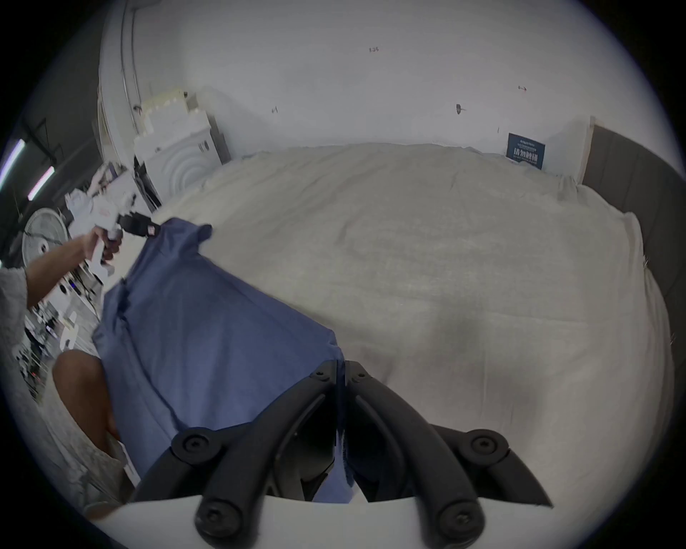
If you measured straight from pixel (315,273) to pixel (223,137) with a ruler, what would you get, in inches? Close to 67.5 inches.
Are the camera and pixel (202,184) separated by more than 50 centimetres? yes
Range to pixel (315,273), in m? Estimated at 0.246 metres.
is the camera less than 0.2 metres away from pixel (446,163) no
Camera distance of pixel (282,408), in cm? 6.1 centimetres or so.
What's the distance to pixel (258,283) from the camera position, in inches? 9.9 inches from the camera.
